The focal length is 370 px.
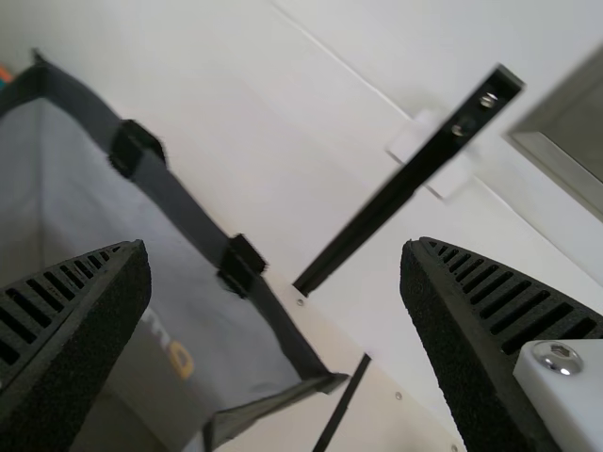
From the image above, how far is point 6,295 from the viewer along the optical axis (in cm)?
7.9

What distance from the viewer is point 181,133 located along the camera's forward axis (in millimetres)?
700

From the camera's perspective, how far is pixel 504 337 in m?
0.072

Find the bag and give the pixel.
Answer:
(189,283)

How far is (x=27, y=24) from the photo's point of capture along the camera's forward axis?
2.512 ft

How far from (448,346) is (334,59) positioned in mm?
495

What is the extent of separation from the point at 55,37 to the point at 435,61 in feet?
2.454

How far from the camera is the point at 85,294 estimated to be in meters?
0.085

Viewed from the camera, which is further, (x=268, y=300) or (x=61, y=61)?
(x=61, y=61)

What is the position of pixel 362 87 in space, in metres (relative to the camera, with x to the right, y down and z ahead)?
(0.081, -0.188, 0.501)

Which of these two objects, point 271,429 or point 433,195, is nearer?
point 433,195

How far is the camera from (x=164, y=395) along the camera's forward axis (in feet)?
1.685

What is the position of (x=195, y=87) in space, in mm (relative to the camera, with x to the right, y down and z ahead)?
(-183, -238, 633)

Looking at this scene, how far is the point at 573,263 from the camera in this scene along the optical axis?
0.454m

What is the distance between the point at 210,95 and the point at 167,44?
0.359ft

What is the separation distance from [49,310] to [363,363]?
2.296 feet

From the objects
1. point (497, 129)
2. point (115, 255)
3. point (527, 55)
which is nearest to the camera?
point (115, 255)

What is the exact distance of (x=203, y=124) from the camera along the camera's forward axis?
2.178ft
